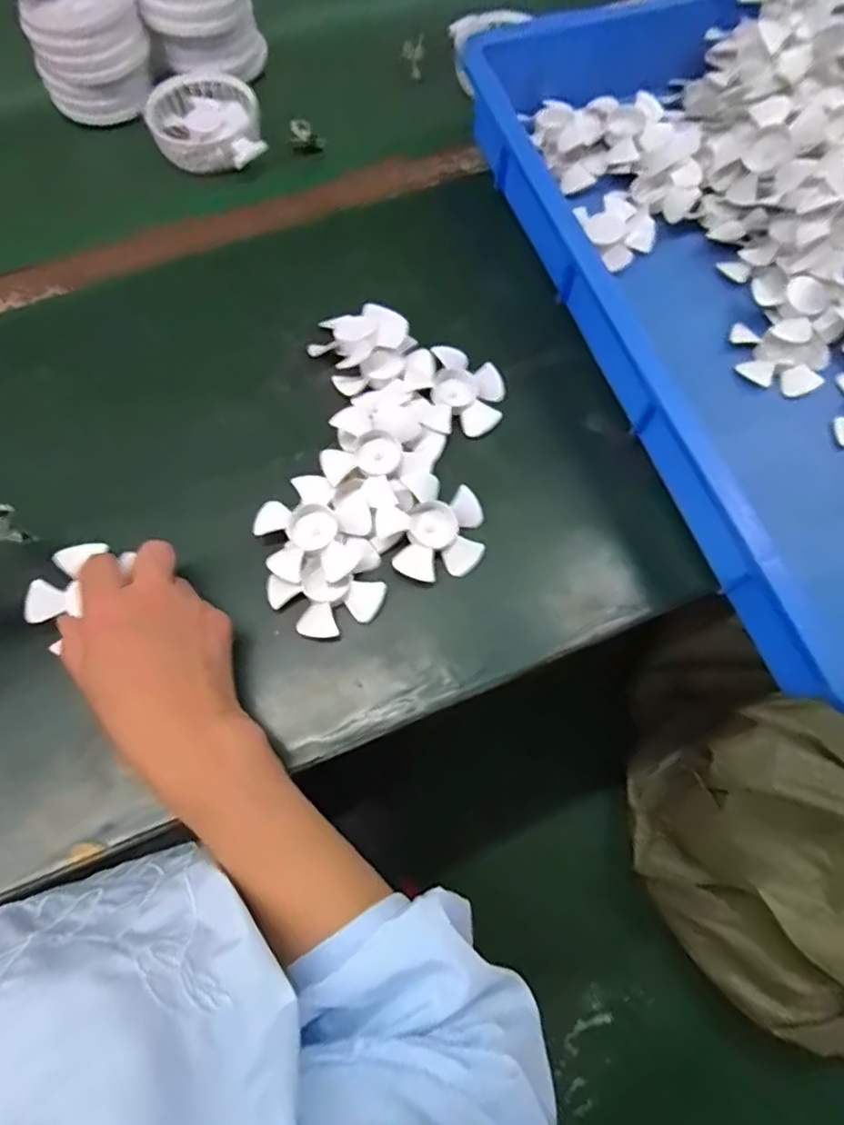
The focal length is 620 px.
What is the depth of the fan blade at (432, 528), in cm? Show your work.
Edge pixels: (430, 474), (430, 584)
Real span ≈ 7.2 cm
Span in the image = 584 - 474 = 110 px
Distance = focal length * real span / span in the image = 620 * 7.2 / 110 = 40.6 cm
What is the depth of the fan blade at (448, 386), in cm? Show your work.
Edge pixels: (403, 382), (504, 382)
Real span ≈ 7.2 cm
Span in the image = 504 - 403 = 101 px
Distance = focal length * real span / span in the image = 620 * 7.2 / 101 = 44.2 cm
